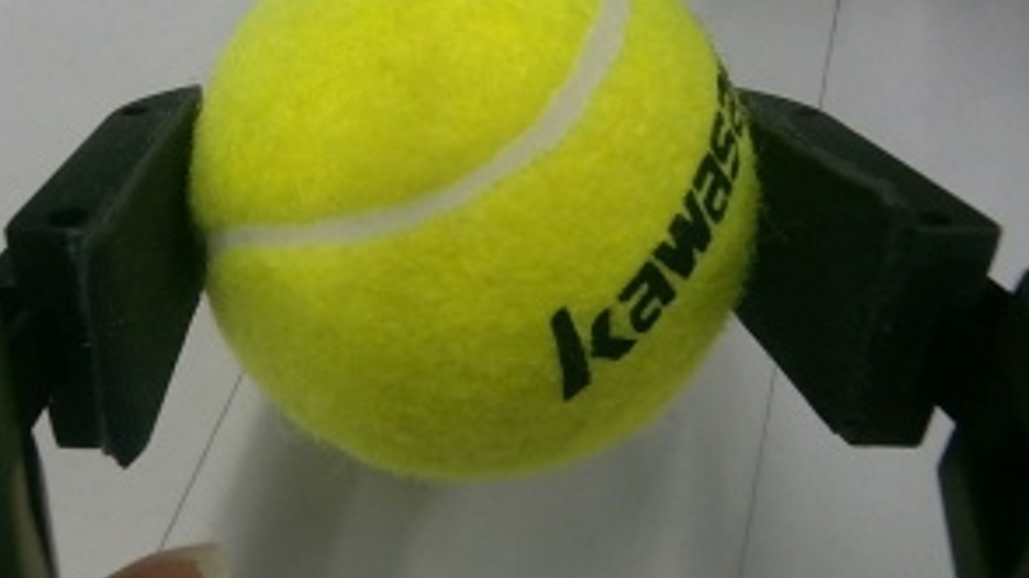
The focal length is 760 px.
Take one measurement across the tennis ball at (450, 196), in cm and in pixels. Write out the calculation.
Physical size ~ 5.3 cm
Edge pixels: (206, 244), (746, 140)
Apparent size = sqrt((746 - 206)**2 + (244 - 140)**2) = 550 px
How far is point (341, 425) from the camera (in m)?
0.07
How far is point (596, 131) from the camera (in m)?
0.06
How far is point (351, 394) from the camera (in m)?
0.07
